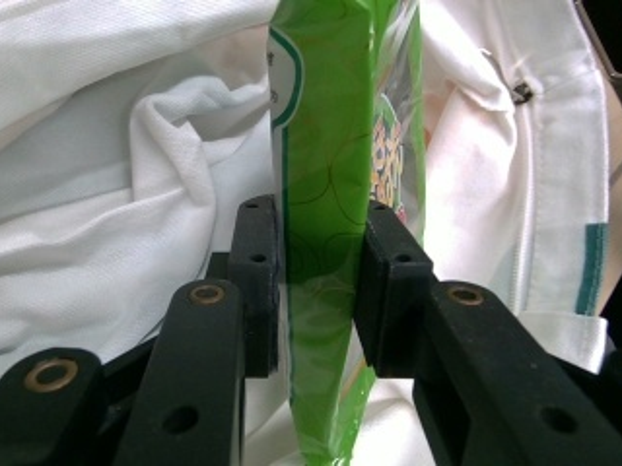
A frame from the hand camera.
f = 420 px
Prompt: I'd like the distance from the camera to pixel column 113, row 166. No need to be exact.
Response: 6 inches

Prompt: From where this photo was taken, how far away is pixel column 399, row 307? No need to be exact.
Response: 3 inches

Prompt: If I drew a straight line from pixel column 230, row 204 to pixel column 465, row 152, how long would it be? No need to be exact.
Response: 5 inches

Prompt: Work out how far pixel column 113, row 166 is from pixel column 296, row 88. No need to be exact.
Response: 4 inches

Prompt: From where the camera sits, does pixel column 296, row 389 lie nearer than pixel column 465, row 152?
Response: Yes

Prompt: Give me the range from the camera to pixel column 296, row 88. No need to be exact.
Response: 3 inches

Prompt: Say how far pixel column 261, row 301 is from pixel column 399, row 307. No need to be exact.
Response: 1 inch

